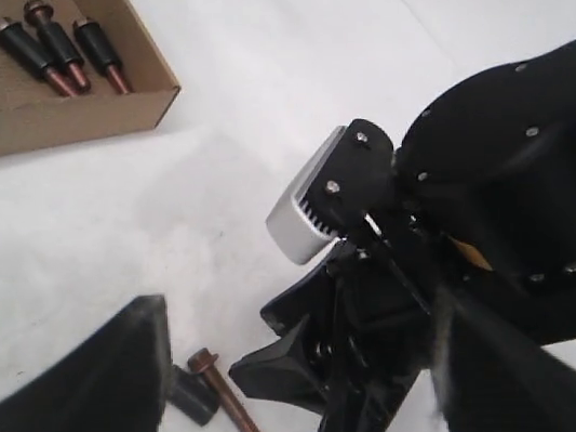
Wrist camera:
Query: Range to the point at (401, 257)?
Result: 0.202m
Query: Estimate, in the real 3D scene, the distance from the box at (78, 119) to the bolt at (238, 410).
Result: 0.195m
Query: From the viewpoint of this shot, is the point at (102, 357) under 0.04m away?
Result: no
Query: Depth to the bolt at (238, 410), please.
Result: 0.316m
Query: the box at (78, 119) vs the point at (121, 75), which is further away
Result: the point at (121, 75)
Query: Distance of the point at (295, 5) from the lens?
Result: 0.577m
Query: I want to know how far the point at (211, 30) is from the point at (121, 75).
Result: 0.127m
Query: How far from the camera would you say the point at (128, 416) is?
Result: 0.095m
